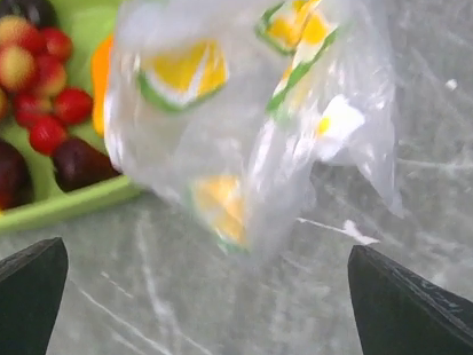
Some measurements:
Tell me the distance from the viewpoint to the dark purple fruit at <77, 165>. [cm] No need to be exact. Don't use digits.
forty-three centimetres

